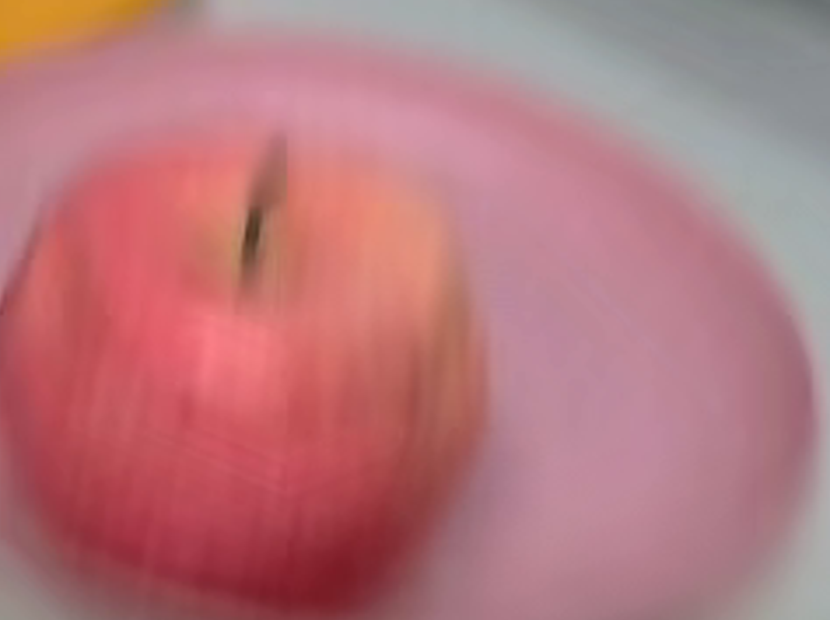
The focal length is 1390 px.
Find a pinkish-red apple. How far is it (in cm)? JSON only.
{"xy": [236, 334], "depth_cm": 19.0}
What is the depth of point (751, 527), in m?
0.24
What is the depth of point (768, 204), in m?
0.36
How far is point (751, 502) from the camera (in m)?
0.24
